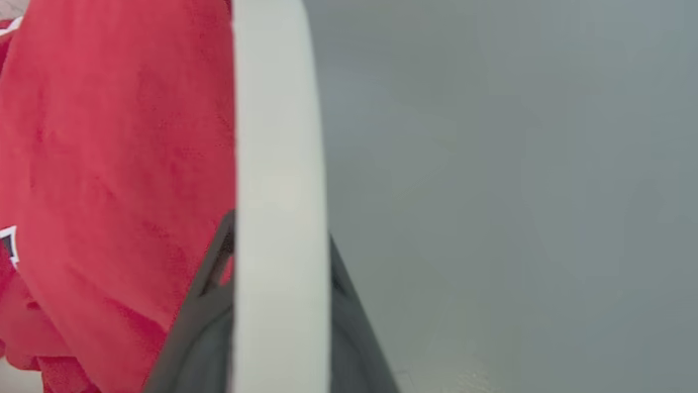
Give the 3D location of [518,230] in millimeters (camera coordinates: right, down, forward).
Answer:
(98, 19, 316)

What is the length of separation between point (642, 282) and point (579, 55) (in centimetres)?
13.4

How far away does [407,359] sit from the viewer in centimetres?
31.6

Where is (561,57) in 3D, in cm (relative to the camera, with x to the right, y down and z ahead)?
(12.7, -8.5, 31.4)

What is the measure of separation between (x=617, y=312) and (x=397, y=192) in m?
0.135

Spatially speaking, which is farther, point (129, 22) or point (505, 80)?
point (505, 80)

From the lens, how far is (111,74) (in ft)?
0.373

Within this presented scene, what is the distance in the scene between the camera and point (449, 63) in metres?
0.322

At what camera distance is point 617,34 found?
0.311 m

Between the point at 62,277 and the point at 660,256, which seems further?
the point at 660,256

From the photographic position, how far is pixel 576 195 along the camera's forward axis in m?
0.313

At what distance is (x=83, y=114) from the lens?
115 millimetres

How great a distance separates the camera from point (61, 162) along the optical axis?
4.61 inches

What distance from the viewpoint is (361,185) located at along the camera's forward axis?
326 mm

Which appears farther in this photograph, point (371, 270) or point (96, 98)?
point (371, 270)

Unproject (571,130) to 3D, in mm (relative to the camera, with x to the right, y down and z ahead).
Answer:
(130, -40, 313)

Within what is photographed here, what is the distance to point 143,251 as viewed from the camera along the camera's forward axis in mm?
113

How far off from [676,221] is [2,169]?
0.331m

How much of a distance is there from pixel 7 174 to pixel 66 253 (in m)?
0.031

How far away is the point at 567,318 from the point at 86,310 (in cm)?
27.0

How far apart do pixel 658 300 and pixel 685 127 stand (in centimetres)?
9.8
